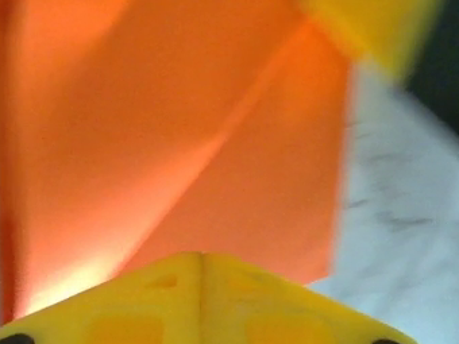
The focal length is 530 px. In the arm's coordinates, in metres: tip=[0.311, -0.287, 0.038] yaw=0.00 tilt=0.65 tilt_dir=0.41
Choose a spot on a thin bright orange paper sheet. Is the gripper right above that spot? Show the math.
Thin bright orange paper sheet: pixel (166, 122)
Where the gripper would land: (131, 225)
Offset right in the image ≈ 0.009 m
Offset up in the image ≈ 0.022 m
Image right, in the arm's axes = (cos(yaw), sin(yaw)) = (cos(0.00), sin(0.00)) = (1.000, 0.000)
Image up, in the arm's axes = (-sin(yaw), cos(yaw)) = (0.000, 1.000)
Move = offset right · image right + offset up · image up = 0.009 · (1.000, 0.000) + 0.022 · (0.000, 1.000) = (0.009, 0.022) m
Goal = tip + move = (0.311, -0.287) + (0.009, 0.022) = (0.320, -0.265) m
Distance to move = √(0.009² + 0.022²) = 0.024 m
Lined up (within 0.02 m)? 0.024 ≥ 0.02, so no
